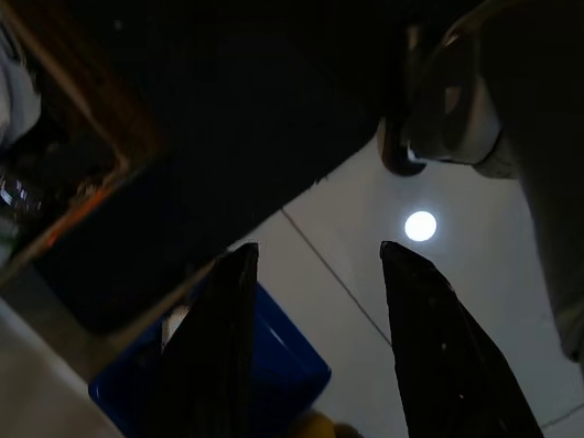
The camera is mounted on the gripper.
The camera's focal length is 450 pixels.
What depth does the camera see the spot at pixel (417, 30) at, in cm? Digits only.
52.0
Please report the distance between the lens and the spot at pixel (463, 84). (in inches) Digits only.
9.4
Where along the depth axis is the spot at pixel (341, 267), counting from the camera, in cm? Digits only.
62.6
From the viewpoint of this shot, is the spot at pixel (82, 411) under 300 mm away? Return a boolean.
False
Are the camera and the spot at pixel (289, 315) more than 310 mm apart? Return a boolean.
True
